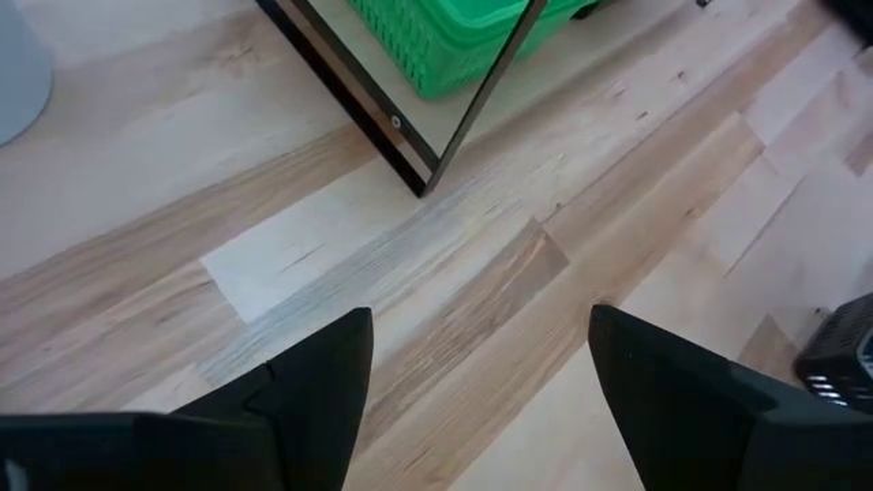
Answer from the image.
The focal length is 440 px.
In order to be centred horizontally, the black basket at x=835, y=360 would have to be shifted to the left.
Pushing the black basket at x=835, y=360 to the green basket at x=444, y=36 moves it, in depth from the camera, closer
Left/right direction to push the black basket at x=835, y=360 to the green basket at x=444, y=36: left.
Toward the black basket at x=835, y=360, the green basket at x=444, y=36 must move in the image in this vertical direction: down.
